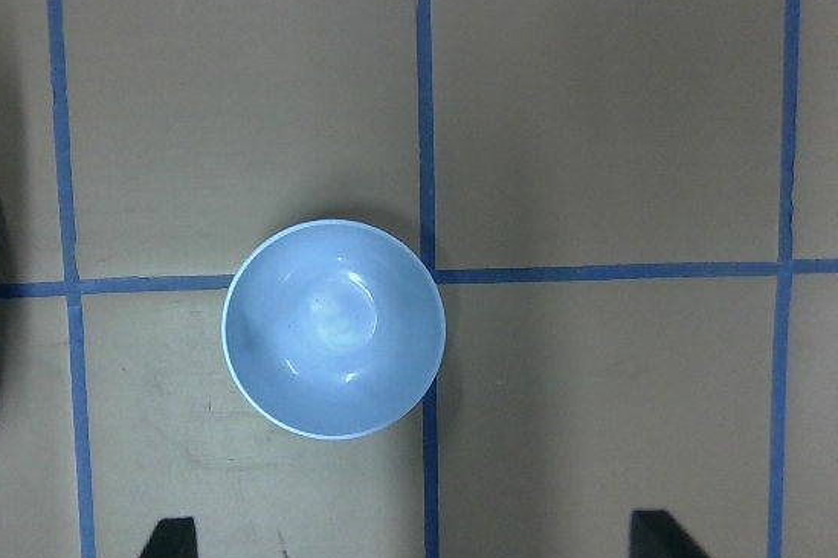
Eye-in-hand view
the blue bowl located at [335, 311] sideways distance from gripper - 28 mm left
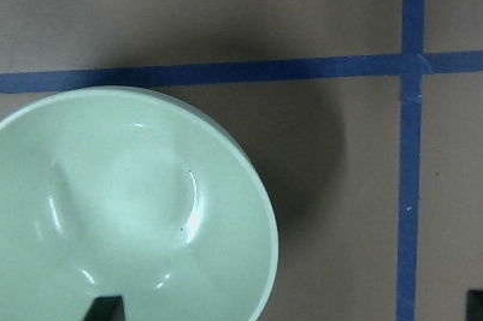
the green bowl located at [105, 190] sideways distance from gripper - 85 mm left
